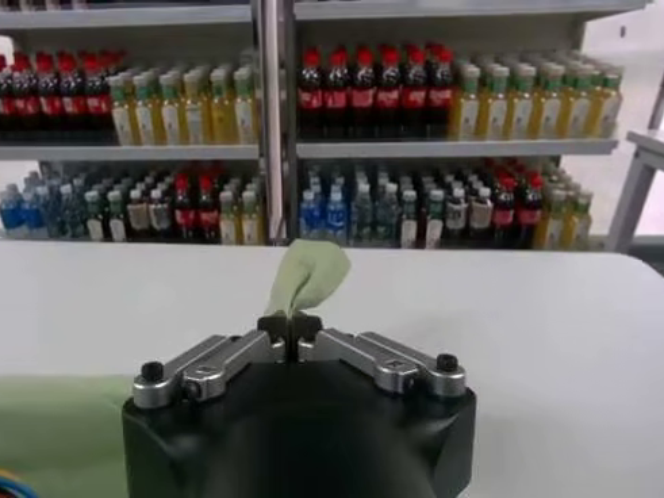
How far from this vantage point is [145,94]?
1.22 meters

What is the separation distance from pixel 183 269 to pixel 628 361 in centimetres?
40.7

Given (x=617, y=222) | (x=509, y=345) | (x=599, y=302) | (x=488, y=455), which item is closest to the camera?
(x=488, y=455)

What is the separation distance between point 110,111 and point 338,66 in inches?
25.97

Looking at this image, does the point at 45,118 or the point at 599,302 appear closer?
the point at 599,302

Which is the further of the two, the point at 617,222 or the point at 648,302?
the point at 617,222

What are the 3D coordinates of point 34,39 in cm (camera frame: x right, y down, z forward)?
(-99.9, -70.1, 143.4)

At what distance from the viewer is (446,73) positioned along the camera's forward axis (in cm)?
119.9

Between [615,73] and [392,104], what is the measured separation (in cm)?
56.7

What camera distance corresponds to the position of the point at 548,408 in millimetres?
311

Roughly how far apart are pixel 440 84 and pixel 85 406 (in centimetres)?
116.2

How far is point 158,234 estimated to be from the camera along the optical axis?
137.0 centimetres

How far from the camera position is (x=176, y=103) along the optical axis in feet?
4.04

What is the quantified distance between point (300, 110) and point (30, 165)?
1.13m

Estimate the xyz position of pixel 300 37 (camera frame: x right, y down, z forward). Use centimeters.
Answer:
(-9.8, -65.1, 138.1)

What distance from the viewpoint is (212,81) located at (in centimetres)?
121.6

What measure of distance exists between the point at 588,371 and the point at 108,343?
37.7cm

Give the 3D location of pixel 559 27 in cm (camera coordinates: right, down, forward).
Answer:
(70.3, -68.7, 144.4)

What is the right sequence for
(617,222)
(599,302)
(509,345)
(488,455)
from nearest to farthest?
(488,455) → (509,345) → (599,302) → (617,222)

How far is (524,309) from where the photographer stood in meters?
0.42

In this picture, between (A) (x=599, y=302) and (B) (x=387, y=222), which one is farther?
(B) (x=387, y=222)

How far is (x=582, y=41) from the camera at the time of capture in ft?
4.77

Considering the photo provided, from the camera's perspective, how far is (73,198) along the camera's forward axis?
1.33m
